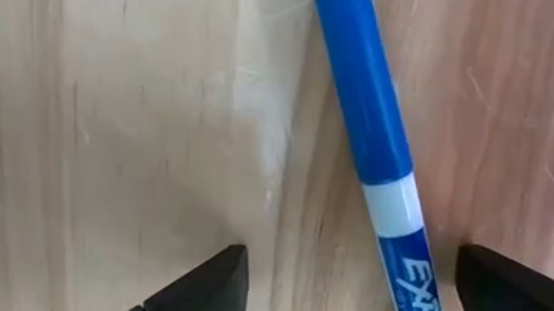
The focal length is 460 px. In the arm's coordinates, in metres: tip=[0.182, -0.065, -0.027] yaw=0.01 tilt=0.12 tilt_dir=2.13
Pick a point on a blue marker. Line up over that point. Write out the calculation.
Blue marker: pixel (368, 126)
Going straight down, the gripper lands at: (360, 261)
Error right in the image ~ 0.000 m
Error up in the image ~ 0.034 m
Image right, in the arm's axes = (cos(yaw), sin(yaw)) = (cos(0.01), sin(0.01)) = (1.000, 0.010)
Image up, in the arm's axes = (-sin(yaw), cos(yaw)) = (-0.010, 1.000)
Move = error right * image right + error up * image up = 0.000 * (1.000, 0.010) + 0.034 * (-0.010, 1.000) = (0.000, 0.034) m
Goal = tip + move = (0.182, -0.065) + (0.000, 0.034) = (0.182, -0.031) m
Length of the move = sqrt(0.000**2 + 0.034**2) = 0.034 m
Lined up to begin with (within 0.02 m)? 0.034 >= 0.02, so no
